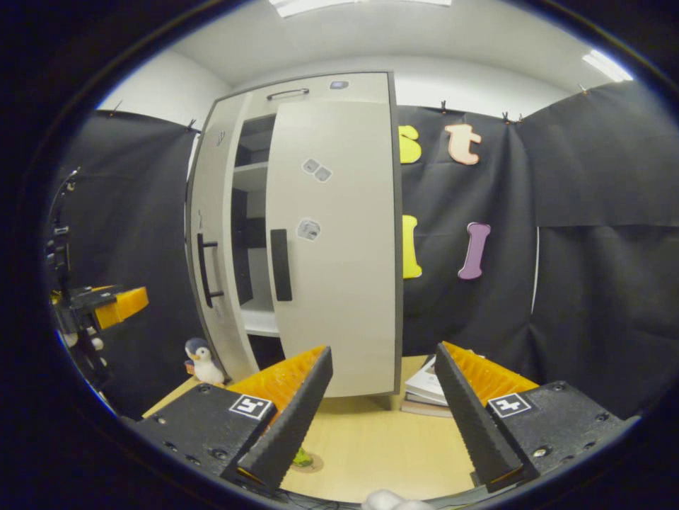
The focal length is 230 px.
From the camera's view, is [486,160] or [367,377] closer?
[367,377]

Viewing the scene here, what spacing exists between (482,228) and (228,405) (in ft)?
3.693

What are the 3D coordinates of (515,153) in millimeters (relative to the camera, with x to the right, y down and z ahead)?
(887, -630, 805)

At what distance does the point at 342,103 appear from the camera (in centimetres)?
41.8

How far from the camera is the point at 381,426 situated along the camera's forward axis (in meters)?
0.494

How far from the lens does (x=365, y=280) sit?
465 millimetres

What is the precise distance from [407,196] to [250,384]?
40.12 inches

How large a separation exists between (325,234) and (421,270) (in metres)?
0.671

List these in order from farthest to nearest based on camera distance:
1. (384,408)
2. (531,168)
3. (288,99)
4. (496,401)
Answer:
(531,168) > (384,408) > (288,99) > (496,401)

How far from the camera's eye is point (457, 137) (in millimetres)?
887

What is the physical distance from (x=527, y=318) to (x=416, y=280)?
702 millimetres

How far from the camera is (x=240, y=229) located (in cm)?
70.6

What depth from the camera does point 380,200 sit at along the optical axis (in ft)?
1.438

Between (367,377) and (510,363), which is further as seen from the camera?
(510,363)

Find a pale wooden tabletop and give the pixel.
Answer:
(378,447)

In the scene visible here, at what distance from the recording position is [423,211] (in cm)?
96.1

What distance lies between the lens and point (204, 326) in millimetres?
584

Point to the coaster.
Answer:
(312, 467)

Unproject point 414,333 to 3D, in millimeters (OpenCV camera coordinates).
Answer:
(359, 438, 1006)
